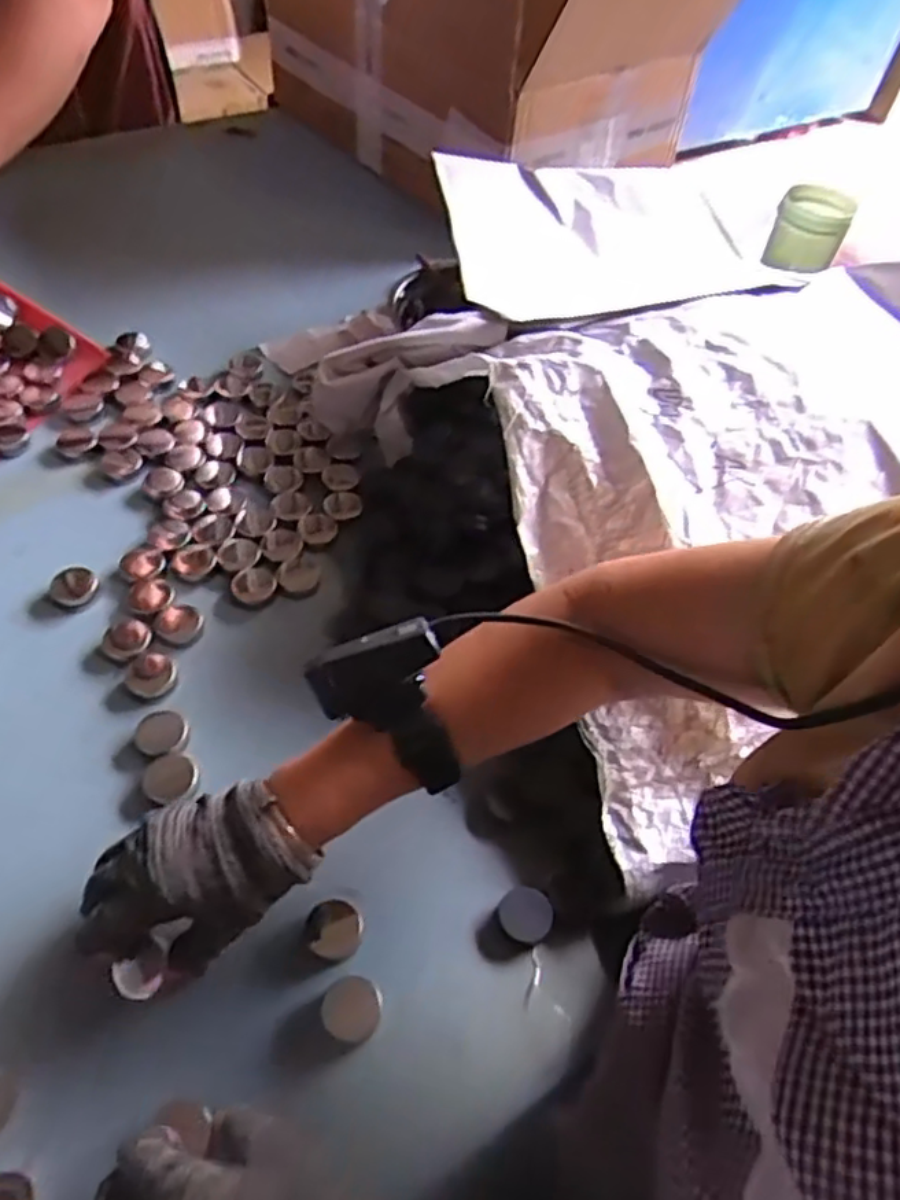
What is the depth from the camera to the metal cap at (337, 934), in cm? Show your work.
Edges: (334, 897), (334, 963)
Actual size parallel to the image plane ≈ 4.0 cm
Size in the image = 963 - 897 = 66 px
Focal length ≈ 820 px
Distance = focal length × actual size / size in the image = 820 × 4.0 / 66 = 49.7 cm
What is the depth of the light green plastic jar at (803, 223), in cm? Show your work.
Edges: (826, 186), (796, 273)
Actual size parallel to the image plane ≈ 10.8 cm
Size in the image = √((826 - 796)² + (273 - 186)²) = 92 px
Distance = focal length × actual size / size in the image = 820 × 10.8 / 92 = 96.3 cm
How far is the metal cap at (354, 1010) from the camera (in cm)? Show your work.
Edges: (351, 975), (351, 1046)
Actual size parallel to the image plane ≈ 4.1 cm
Size in the image = 1046 - 975 = 71 px
Distance = focal length × actual size / size in the image = 820 × 4.1 / 71 = 47.4 cm
